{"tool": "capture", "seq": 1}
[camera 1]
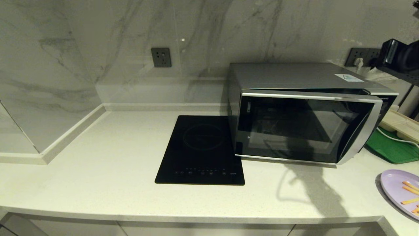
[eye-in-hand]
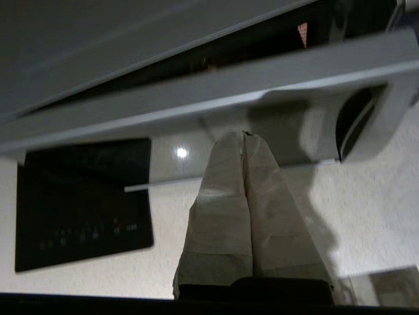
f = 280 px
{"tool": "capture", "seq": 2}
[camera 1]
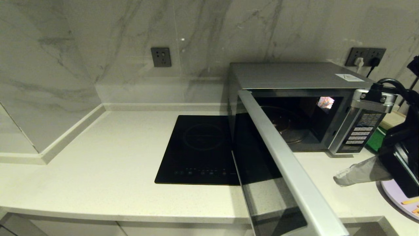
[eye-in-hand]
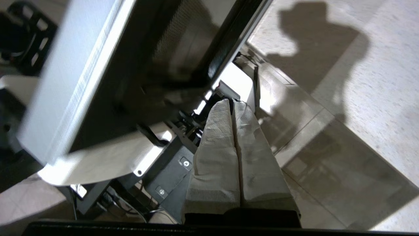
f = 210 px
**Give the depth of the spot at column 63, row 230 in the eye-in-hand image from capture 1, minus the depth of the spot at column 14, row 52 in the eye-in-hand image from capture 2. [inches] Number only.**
4.0

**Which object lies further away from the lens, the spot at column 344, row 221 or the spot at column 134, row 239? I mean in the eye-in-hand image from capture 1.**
spot at column 134, row 239

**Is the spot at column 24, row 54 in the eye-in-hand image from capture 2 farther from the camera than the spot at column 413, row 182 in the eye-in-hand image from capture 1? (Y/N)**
Y

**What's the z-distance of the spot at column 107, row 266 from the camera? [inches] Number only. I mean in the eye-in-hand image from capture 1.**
20.4

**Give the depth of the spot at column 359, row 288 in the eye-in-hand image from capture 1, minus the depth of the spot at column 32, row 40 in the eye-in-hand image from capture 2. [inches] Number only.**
-3.0

